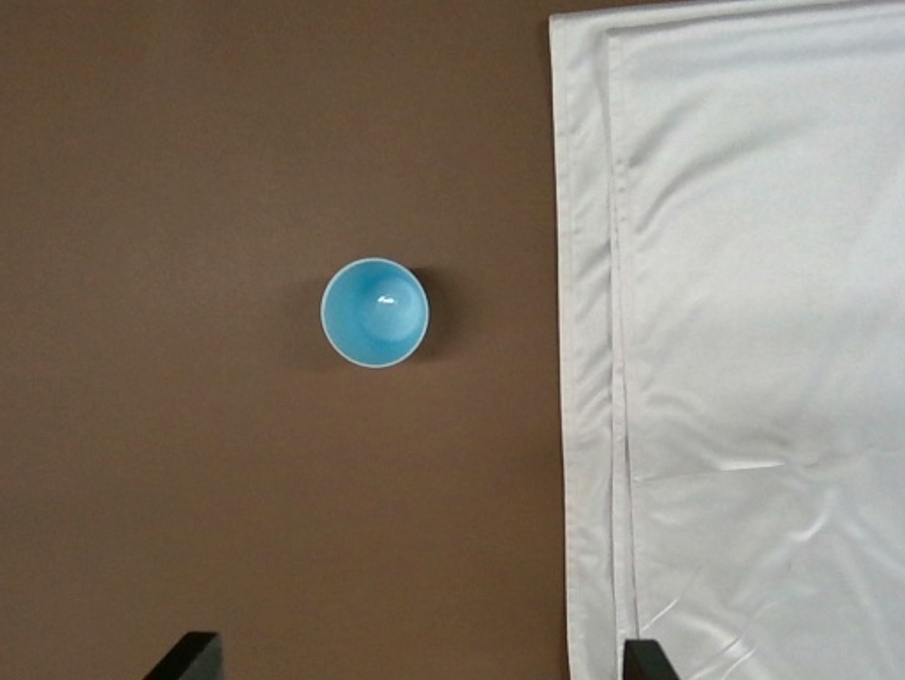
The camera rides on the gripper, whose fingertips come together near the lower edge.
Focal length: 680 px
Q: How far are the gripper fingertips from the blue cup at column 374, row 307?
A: ~17 inches.
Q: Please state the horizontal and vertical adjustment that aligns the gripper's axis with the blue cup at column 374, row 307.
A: Left: 3 inches, then up: 4 inches.
